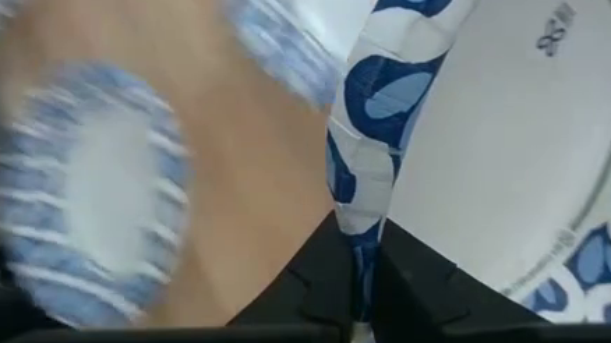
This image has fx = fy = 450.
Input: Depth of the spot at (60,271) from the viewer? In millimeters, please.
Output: Somewhere near 352 millimeters.
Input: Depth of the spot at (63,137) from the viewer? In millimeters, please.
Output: Somewhere near 359 millimeters.
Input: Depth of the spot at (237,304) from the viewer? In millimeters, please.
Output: Somewhere near 306 millimeters.
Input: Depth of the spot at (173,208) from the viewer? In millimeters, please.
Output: Somewhere near 287 millimeters.
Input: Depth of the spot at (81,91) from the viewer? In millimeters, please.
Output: Somewhere near 333 millimeters.
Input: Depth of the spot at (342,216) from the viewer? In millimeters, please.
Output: Somewhere near 88 millimeters.
